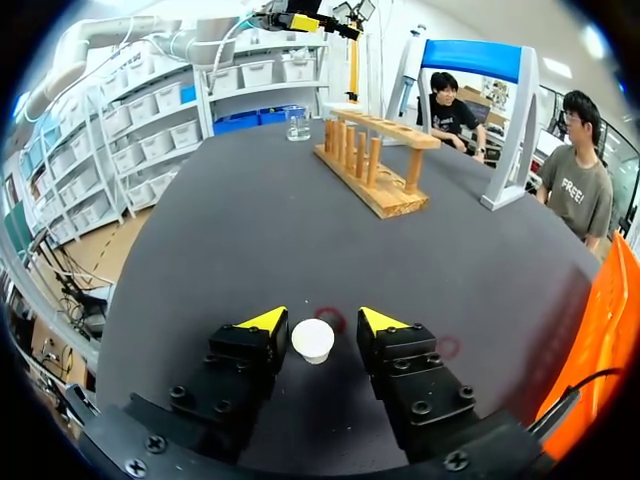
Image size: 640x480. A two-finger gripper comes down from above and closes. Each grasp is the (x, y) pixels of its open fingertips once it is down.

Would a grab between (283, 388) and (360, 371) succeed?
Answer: No

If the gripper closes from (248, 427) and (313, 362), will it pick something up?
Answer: No

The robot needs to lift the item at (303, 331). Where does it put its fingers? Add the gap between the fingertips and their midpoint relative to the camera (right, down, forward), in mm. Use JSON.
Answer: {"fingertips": [[278, 354], [350, 341]], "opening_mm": 43, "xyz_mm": [-5, 67, 110]}

